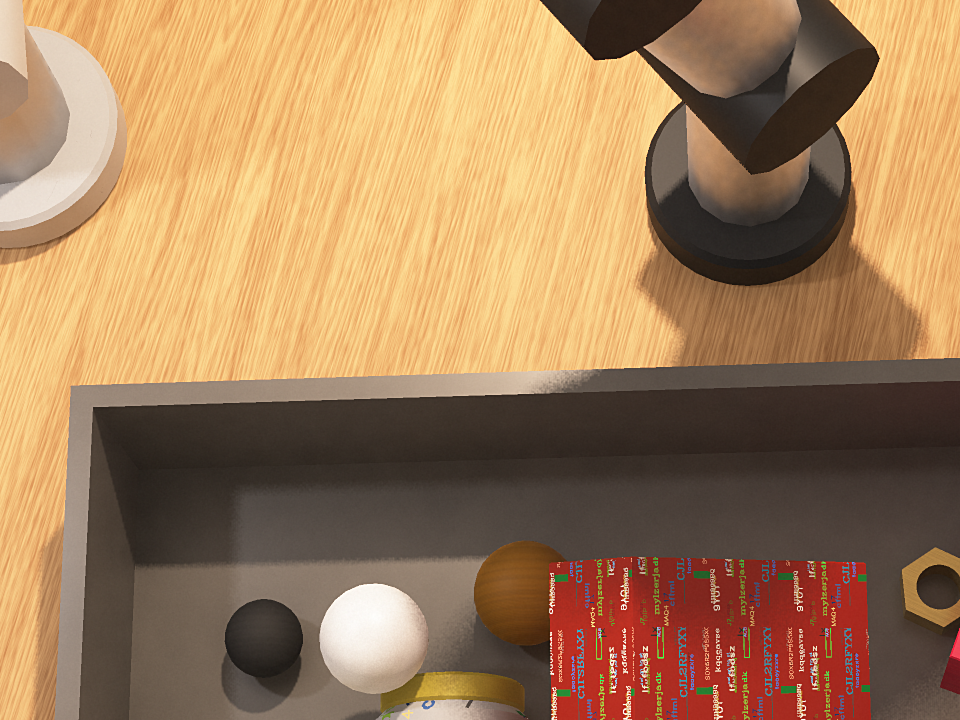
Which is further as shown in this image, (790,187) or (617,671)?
(790,187)

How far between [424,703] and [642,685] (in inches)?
7.57

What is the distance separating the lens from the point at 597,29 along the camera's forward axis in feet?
3.56

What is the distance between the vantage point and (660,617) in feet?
4.07

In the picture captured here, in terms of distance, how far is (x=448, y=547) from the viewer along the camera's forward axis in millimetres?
1497

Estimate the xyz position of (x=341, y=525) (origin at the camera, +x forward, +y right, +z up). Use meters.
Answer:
(1.507, -0.078, -0.093)

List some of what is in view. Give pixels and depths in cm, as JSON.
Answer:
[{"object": "nut", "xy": [911, 597], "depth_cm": 144.5}]

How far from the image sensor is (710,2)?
1187mm

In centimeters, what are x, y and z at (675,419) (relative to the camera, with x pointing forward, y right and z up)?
(144.2, 10.5, -3.2)

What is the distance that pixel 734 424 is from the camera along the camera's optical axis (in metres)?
1.45

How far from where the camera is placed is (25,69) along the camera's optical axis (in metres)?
1.40

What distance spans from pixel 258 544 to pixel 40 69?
29.4 centimetres

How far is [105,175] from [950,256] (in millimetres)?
492

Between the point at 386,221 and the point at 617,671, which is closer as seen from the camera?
the point at 617,671

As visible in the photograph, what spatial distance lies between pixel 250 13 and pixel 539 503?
35.8 cm

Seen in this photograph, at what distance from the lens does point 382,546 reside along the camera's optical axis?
1.50m

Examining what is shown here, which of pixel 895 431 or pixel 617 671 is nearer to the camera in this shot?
pixel 617 671

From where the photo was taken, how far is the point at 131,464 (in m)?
1.51
